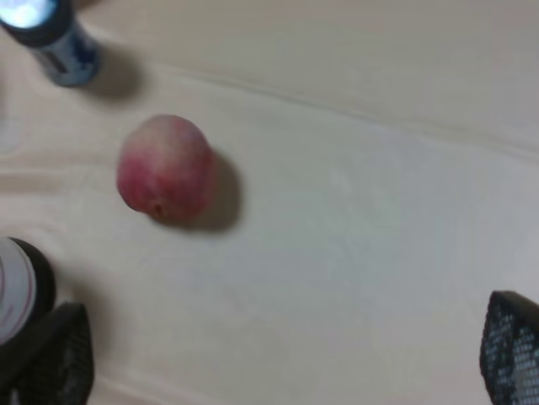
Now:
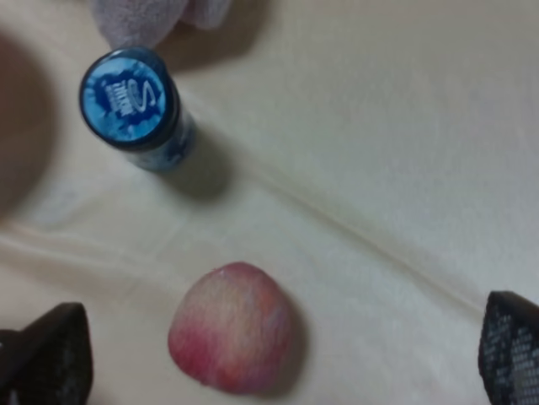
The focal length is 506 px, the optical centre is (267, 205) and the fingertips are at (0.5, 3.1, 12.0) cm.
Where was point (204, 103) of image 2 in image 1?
[105, 29]
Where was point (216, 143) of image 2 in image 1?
[121, 55]
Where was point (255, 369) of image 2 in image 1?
[184, 171]
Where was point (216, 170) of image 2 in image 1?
[127, 75]
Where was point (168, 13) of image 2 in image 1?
out of view
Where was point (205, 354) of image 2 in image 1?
[141, 168]
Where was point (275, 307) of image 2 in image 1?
[188, 128]
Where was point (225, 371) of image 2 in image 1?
[160, 176]
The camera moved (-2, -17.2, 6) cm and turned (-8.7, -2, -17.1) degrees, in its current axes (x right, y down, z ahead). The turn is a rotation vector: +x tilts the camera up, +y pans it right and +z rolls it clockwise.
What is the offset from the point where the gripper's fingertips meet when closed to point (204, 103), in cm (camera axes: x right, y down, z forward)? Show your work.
Match in image 1: (105, 29)
Lens distortion: small
Without the rotation = (105, 29) rotated by (8.7, 2, 17.1) degrees = (187, -101)
Disparity in y = -101 - 103 = -204 px
Pixels from centre = -101 - 205 = -306 px
Depth = (focal length * move down - pixels from centre * move ahead) / disparity = (506 * (-17.2) - (-306) * 6) / (-204) = (-8703.2 - (-1836)) / (-204) = -6867.2 / (-204) = 33.7 cm
Right of the camera = (x - centre x) * depth / focal length = (204 - 267) * 33.7 / 506 = -4.2 cm
Down from the camera = (y - centre y) * depth / focal length = (103 - 205) * 33.7 / 506 = -6.8 cm
From the fingertips = (right, down, depth) - fingertips = (-4.2, -6.8, 33.7) - (0.5, 3.1, 12.0) = (-4.7, -9.9, 21.7) cm
If I closed now, would that point be between the fingertips? no
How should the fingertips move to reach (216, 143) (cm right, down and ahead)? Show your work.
Match in image 1: (121, 55)
Lens distortion: small
Without the rotation = (121, 55) rotated by (8.7, 2, 17.1) degrees = (196, -67)
Disparity in y = -67 - 143 = -210 px
Pixels from centre = -67 - 205 = -272 px
Depth = (focal length * move down - pixels from centre * move ahead) / disparity = (506 * (-17.2) - (-272) * 6) / (-210) = (-8703.2 - (-1632)) / (-210) = -7071.2 / (-210) = 33.7 cm
Right of the camera = (x - centre x) * depth / focal length = (216 - 267) * 33.7 / 506 = -3.4 cm
Down from the camera = (y - centre y) * depth / focal length = (143 - 205) * 33.7 / 506 = -4.1 cm
From the fingertips = (right, down, depth) - fingertips = (-3.4, -4.1, 33.7) - (0.5, 3.1, 12.0) = (-3.9, -7.2, 21.7) cm
If I closed now, would that point be between the fingertips? no
